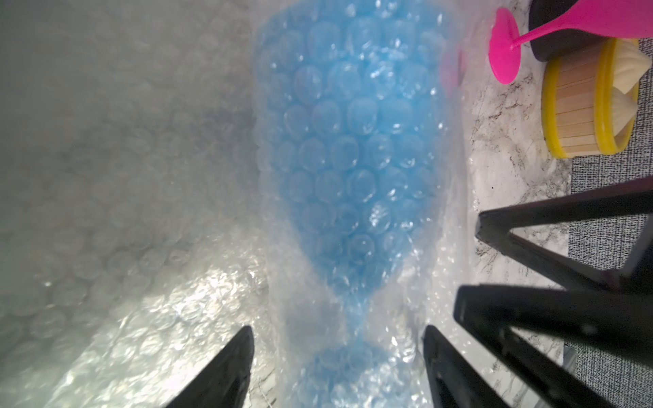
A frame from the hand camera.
> Determine the axial distance between the fingertips and the bubble wrap sheet at (132, 272). (in metres) Answer in JSON.
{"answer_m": 0.021}
> Gripper needs to face the bubble wrap sheet at (132, 272). What's the shift across and up/down (metres)? Answer in JSON. Use signs: + is left and down.
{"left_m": 0.096, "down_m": -0.014}
